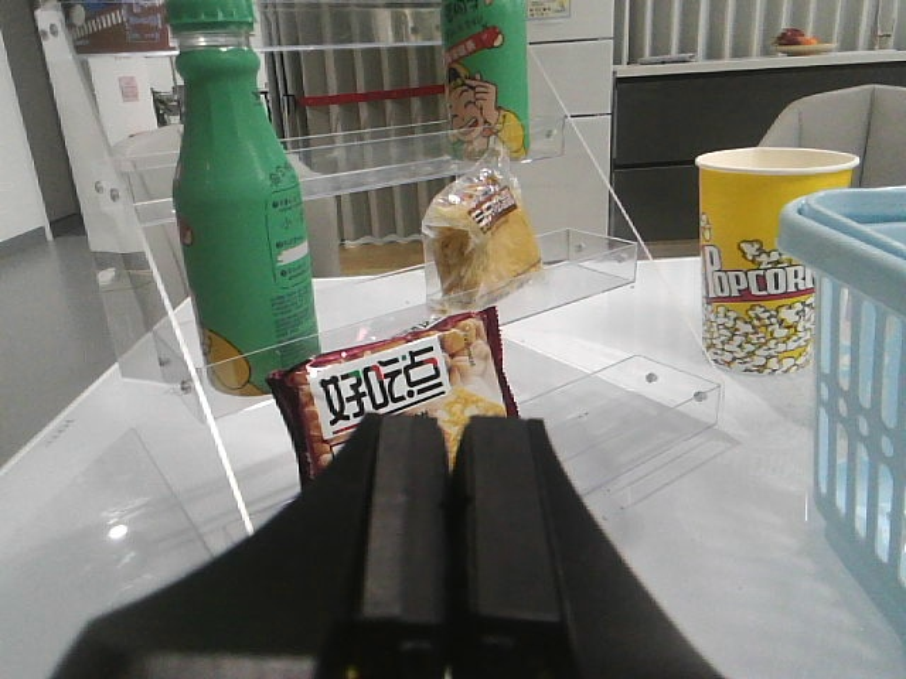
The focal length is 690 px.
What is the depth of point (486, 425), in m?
0.11
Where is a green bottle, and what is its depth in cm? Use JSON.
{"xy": [242, 212], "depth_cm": 35.0}
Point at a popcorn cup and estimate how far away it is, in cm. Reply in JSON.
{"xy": [765, 260], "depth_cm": 54.9}
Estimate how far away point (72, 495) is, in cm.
48.4
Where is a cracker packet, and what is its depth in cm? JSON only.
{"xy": [404, 389], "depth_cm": 37.3}
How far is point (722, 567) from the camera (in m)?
0.38
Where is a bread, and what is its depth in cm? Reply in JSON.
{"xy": [482, 241], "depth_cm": 45.2}
